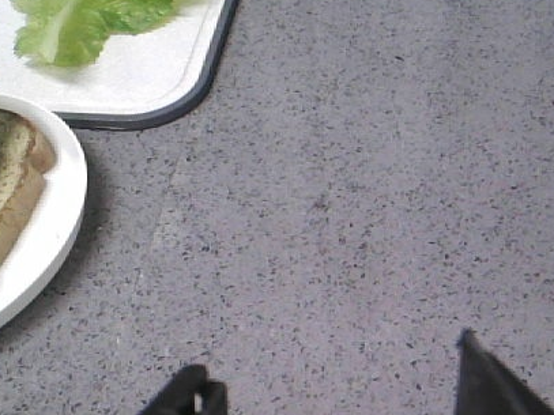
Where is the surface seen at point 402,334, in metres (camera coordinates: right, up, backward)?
(0.057, -0.058, -0.300)

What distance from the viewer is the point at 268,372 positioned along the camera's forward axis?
295 millimetres

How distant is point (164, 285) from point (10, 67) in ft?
0.669

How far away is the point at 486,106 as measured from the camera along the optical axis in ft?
1.291

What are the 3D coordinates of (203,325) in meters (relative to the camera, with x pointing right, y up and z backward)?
(-0.034, -0.055, -0.314)

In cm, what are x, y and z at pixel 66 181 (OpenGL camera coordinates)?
(-11.2, 1.4, -36.9)

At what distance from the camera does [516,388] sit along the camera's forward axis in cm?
9.5

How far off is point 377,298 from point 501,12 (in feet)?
0.813

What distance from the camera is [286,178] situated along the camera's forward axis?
1.212ft

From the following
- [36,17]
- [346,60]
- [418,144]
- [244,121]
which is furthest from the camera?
[36,17]

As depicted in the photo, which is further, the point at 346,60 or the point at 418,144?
the point at 346,60

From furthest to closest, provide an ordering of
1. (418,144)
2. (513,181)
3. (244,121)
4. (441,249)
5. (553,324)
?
1. (244,121)
2. (418,144)
3. (513,181)
4. (441,249)
5. (553,324)

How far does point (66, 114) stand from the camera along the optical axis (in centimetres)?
40.8

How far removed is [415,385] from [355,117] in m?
0.173

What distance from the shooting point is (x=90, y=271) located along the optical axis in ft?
1.115

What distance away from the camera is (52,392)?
0.299m

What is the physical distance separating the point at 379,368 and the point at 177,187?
152mm

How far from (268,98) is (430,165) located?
0.111 m

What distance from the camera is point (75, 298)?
12.98 inches

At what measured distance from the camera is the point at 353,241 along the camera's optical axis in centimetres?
33.8

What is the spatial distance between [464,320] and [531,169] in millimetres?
106

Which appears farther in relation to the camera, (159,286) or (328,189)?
(328,189)

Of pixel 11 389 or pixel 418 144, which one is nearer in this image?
pixel 11 389
